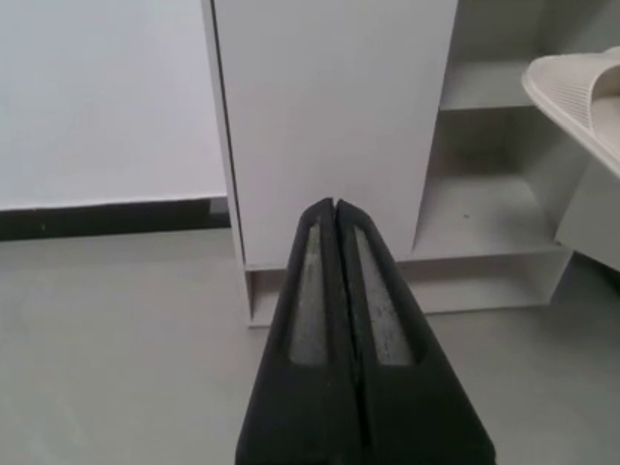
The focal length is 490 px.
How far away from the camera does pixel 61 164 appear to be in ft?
2.412

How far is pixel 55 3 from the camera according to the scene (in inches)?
23.66

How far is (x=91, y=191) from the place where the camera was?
2.519 feet

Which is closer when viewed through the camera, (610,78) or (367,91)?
(610,78)

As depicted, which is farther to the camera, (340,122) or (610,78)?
(340,122)

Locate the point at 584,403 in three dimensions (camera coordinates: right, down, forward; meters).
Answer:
(0.363, 0.226, 0.644)

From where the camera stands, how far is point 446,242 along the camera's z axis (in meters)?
0.667

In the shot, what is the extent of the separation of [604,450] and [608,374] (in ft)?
0.389

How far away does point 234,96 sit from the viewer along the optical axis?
46.1 centimetres

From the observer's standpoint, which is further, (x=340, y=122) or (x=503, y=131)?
(x=503, y=131)

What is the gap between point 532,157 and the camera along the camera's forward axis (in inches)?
27.91

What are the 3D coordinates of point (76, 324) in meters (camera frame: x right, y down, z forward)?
(-0.347, 0.136, 0.697)

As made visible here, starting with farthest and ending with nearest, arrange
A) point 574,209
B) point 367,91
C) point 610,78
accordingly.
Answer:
1. point 574,209
2. point 367,91
3. point 610,78

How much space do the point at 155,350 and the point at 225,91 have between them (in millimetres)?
395

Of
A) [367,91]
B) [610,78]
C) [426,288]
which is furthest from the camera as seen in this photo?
[426,288]

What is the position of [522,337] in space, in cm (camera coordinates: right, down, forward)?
(31.0, 15.4, 71.5)

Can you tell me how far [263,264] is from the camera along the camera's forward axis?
0.610 metres

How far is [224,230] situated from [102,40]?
0.345m

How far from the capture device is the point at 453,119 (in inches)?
30.62

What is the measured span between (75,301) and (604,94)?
712mm

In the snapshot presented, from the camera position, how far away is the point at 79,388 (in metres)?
0.630

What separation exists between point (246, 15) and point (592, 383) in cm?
64.2

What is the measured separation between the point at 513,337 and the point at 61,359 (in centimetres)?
64.8
